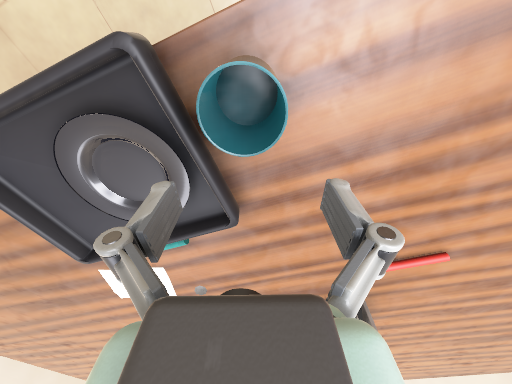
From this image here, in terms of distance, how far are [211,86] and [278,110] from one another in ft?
0.215

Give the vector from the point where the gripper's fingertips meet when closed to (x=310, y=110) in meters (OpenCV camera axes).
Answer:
(0.065, -0.094, 0.092)

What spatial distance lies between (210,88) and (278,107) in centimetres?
6.6

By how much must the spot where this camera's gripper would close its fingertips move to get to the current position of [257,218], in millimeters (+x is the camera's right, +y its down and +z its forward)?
(6, 42, 192)

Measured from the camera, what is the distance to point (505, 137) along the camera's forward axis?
245mm

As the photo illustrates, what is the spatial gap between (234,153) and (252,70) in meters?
0.095

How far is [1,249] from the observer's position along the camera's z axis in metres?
0.382

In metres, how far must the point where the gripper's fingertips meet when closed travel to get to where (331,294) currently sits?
0.077

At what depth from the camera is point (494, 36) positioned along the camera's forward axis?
188 millimetres

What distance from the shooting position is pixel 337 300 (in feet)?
0.242

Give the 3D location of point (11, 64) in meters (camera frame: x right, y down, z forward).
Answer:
(-1.034, -0.539, 0.852)

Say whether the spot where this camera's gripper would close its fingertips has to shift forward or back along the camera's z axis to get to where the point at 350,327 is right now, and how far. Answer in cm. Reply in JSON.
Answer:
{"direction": "back", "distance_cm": 8.7}

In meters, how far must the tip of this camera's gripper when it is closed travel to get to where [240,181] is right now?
0.152

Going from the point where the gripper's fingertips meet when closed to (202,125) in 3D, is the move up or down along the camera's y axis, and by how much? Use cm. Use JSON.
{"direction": "up", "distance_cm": 5.4}

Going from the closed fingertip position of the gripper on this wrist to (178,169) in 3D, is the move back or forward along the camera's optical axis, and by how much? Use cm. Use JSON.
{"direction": "forward", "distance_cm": 11.3}

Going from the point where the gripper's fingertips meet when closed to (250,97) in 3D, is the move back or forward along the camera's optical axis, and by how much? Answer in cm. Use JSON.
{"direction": "forward", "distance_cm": 8.1}

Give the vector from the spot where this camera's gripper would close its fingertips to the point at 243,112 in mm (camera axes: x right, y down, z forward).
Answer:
(-11, -91, 91)

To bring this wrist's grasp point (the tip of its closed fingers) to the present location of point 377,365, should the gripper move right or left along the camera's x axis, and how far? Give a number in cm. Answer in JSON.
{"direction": "right", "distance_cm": 2.9}

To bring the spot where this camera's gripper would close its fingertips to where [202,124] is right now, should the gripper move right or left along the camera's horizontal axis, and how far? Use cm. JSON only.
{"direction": "left", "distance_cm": 3.9}

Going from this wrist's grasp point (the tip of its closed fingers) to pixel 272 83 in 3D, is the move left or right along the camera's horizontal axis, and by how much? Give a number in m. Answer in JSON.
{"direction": "right", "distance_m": 0.020}
